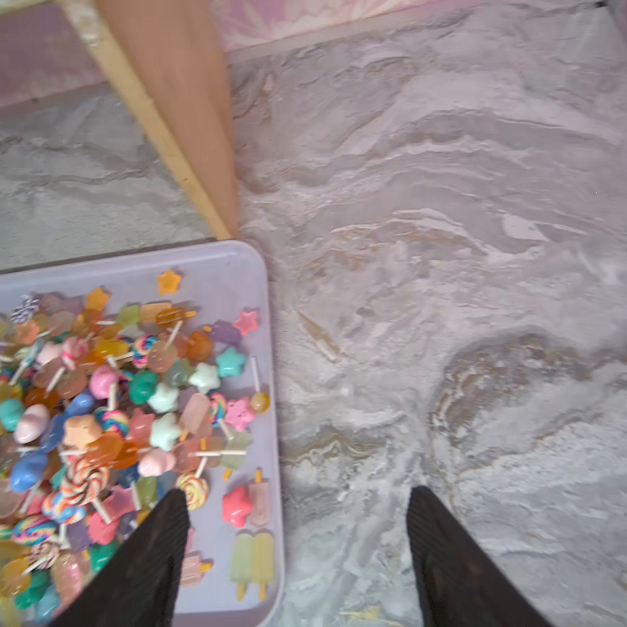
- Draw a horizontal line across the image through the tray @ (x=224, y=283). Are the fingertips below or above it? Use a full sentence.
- The fingertips appear below the tray @ (x=224, y=283) in the image.
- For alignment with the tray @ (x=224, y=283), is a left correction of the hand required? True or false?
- true
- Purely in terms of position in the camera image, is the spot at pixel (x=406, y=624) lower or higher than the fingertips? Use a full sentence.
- The spot at pixel (x=406, y=624) is lower in the camera image.
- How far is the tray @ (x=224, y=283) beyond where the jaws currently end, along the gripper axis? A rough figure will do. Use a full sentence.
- In the gripper's forward direction, the gap from the tips to the tray @ (x=224, y=283) measures 23 centimeters.
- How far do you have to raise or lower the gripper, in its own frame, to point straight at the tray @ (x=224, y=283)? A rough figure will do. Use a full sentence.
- In the tool frame, the vertical correction needed to align with the tray @ (x=224, y=283) is 3 centimeters down.
